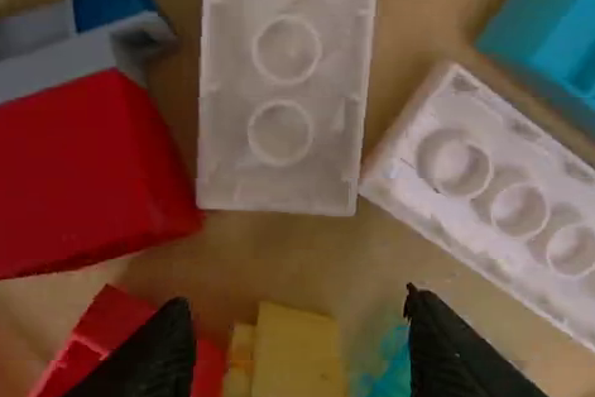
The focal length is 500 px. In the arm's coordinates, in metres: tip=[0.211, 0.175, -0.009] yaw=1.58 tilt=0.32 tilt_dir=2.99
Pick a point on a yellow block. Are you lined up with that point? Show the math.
Yellow block: pixel (297, 355)
Spot straight below the gripper: (297, 276)
Error right in the picture: about 0.000 m
Error up in the picture: about -0.010 m
Picture right, in the arm's axes = (cos(yaw), sin(yaw)) = (cos(1.58), sin(1.58)) = (-0.009, 1.000)
Picture up, in the arm's axes = (-sin(yaw), cos(yaw)) = (-1.000, -0.009)
Move = error right * picture right + error up * picture up = 0.000 * (-0.009, 1.000) + (-0.010) * (-1.000, -0.009) = (0.010, 0.000) m
Goal = tip + move = (0.211, 0.175) + (0.010, 0.000) = (0.221, 0.175) m
Length of the move = sqrt(0.010^2 + 0.000^2) = 0.010 m
Lined up (within 0.02 m)? 0.010 < 0.02, so yes
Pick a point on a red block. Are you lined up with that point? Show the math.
Red block: pixel (68, 170)
Spot straight below the gripper: (297, 276)
Error right in the picture: about -0.039 m
Error up in the picture: about 0.031 m
Picture right, in the arm's axes = (cos(yaw), sin(yaw)) = (cos(1.58), sin(1.58)) = (-0.009, 1.000)
Picture up, in the arm's axes = (-sin(yaw), cos(yaw)) = (-1.000, -0.009)
Move = error right * picture right + error up * picture up = -0.039 * (-0.009, 1.000) + 0.031 * (-1.000, -0.009) = (-0.031, -0.039) m
Goal = tip + move = (0.211, 0.175) + (-0.031, -0.039) = (0.180, 0.136) m
Length of the move = sqrt((-0.031)^2 + (-0.039)^2) = 0.050 m
Lined up (within 0.02 m)? 0.050 >= 0.02, so no
